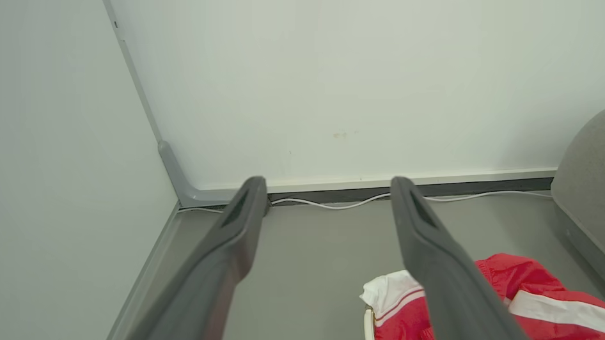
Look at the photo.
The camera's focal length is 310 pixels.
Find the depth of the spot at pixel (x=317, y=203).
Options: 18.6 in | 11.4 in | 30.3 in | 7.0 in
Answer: 30.3 in
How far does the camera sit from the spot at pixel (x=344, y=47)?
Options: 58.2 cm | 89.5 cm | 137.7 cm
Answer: 58.2 cm
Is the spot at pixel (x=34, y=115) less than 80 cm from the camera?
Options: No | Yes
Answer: Yes
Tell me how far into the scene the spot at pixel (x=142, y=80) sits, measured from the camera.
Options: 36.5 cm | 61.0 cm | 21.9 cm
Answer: 61.0 cm
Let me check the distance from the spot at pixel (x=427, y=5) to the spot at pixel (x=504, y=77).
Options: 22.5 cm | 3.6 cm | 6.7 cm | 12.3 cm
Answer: 22.5 cm
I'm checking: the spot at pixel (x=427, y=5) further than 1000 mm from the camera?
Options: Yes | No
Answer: No
